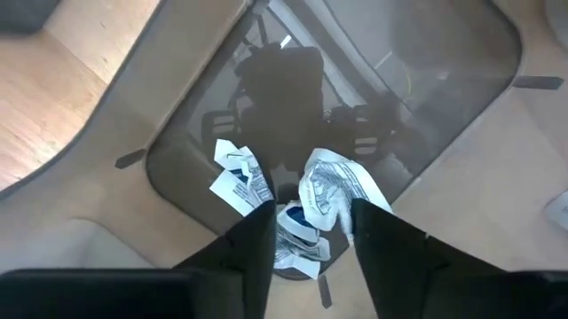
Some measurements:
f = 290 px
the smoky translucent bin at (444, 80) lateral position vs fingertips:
7 centimeters to the right
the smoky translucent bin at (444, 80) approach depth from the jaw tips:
5 centimeters
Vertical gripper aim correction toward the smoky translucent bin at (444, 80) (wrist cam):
up
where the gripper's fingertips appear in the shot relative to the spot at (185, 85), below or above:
below
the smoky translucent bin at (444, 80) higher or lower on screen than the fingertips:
higher
